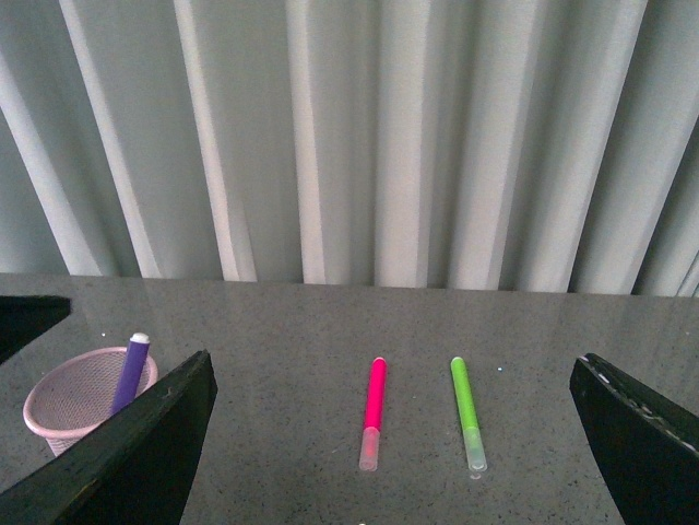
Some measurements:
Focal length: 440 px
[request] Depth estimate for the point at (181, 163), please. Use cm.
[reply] Somewhere near 61.7 centimetres.
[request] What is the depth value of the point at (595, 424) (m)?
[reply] Depth: 0.090 metres.
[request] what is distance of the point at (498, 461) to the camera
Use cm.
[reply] I'd say 38.3 centimetres.
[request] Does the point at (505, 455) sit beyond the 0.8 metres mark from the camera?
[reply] No.
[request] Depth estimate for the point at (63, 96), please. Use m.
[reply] 0.573 metres or so.
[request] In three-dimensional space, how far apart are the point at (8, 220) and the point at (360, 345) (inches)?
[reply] Somewhere around 23.1 inches.
